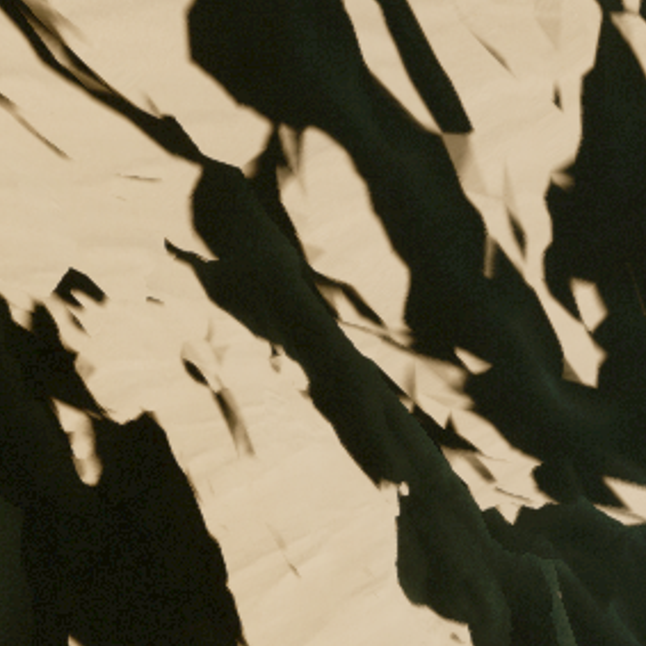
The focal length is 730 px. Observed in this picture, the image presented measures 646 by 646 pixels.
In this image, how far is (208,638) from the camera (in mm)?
13111

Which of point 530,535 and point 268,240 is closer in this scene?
point 268,240

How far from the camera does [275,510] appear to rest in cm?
1214

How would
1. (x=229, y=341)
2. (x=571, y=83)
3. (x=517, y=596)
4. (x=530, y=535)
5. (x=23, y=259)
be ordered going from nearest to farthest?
1. (x=23, y=259)
2. (x=571, y=83)
3. (x=229, y=341)
4. (x=530, y=535)
5. (x=517, y=596)

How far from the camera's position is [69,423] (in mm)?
12456

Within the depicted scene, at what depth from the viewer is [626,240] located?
35.4 ft

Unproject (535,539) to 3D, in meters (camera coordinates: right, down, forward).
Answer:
(5.50, 5.69, 18.29)

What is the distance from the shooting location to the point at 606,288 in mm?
11199

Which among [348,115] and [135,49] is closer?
[135,49]

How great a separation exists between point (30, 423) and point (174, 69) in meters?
7.79

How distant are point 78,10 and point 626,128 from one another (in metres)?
7.67

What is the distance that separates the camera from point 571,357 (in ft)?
37.4

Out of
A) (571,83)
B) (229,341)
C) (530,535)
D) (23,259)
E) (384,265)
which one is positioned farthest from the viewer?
(530,535)

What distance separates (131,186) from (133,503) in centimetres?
567

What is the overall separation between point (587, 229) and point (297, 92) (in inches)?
184

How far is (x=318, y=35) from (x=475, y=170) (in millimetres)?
2747

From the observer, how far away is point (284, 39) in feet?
36.6

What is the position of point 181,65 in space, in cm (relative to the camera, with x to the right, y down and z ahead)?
(-193, -337, 1071)

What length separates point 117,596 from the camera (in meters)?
14.2

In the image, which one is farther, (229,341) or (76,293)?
(229,341)

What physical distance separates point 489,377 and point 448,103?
4760 mm

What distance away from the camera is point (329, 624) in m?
12.9

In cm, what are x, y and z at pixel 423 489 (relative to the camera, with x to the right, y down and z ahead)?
(261, 441, 1852)
